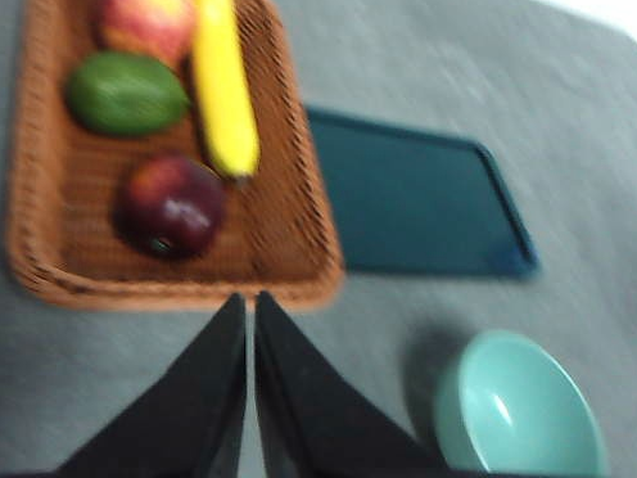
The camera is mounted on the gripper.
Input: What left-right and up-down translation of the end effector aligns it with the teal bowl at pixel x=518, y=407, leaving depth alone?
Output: right 0.197 m; down 0.247 m
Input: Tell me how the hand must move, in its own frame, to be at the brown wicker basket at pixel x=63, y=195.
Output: left 0.117 m; down 0.070 m; forward 0.227 m
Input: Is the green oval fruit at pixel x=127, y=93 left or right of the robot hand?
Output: left
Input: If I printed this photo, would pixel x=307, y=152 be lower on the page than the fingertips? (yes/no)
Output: no
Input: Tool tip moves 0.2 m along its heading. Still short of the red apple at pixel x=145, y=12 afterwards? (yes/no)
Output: yes
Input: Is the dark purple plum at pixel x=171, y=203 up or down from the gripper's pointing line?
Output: down
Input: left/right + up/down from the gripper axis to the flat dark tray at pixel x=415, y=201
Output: right 0.147 m; down 0.139 m
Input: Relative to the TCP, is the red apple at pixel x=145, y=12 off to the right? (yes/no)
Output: no
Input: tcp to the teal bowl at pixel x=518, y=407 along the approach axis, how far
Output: around 0.241 m
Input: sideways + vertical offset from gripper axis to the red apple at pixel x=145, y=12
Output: left 0.073 m; up 0.033 m
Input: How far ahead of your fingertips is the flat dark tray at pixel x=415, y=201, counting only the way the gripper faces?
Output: around 0.379 m
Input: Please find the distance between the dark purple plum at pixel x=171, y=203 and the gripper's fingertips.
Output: around 0.219 m
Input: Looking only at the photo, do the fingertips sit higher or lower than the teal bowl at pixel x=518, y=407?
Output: higher
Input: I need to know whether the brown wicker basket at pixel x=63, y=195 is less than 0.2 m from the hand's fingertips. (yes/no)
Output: no
